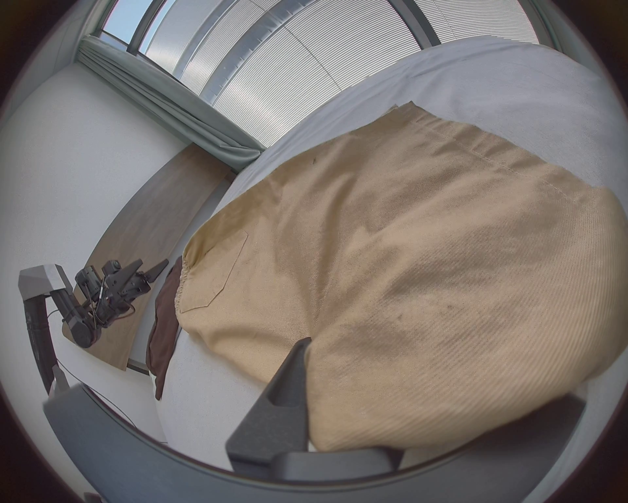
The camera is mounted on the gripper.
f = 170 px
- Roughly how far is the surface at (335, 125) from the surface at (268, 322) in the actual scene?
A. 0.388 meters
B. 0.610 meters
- A.
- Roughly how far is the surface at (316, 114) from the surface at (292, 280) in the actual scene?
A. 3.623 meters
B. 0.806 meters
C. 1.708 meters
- B.
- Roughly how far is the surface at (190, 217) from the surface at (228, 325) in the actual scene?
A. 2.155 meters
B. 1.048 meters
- B.
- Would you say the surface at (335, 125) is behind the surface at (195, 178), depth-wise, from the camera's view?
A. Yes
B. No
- B.
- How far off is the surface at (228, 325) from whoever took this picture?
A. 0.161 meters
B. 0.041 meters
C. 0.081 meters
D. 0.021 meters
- A.
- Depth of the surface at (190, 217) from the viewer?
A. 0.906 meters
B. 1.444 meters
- A.
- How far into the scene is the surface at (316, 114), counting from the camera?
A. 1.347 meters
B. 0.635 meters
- B.
